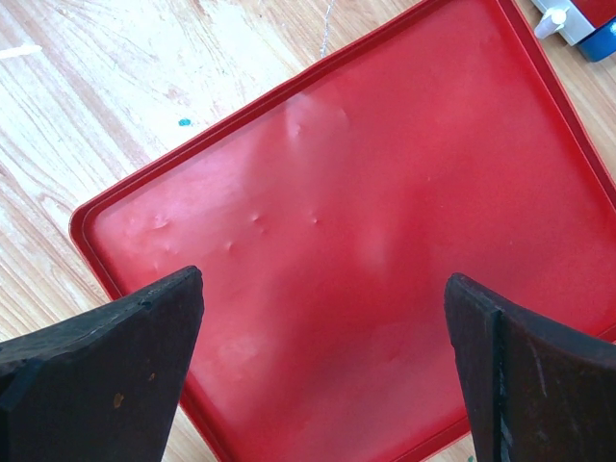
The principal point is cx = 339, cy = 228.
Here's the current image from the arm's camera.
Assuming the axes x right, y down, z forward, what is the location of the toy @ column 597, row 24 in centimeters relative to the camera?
(11.7, -9.3, 18.6)
